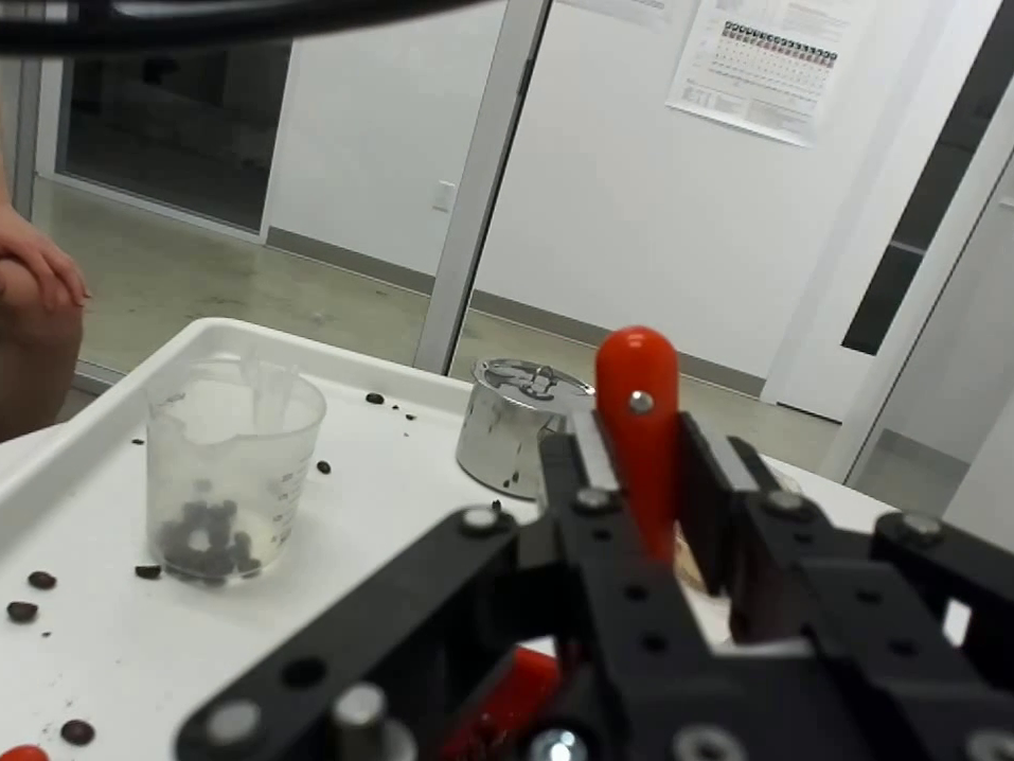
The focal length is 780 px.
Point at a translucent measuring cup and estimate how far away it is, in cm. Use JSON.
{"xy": [237, 411], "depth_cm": 40.4}
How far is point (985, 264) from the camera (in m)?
1.209
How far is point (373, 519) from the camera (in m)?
0.444
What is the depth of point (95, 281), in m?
2.366
